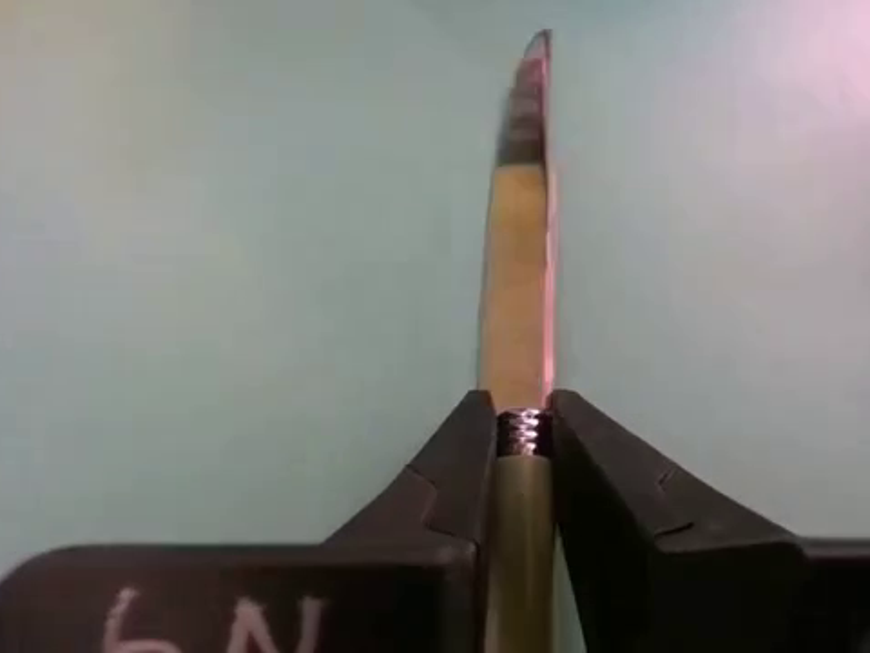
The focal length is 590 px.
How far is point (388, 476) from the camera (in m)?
0.108
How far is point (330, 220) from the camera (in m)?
0.143
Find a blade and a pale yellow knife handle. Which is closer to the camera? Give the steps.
Blade: pixel (519, 254), depth ≈ 12.8 cm
Pale yellow knife handle: pixel (519, 628), depth ≈ 8.5 cm
Compare the depths: 8.5 < 12.8
Closer: pale yellow knife handle
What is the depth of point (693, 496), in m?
0.068
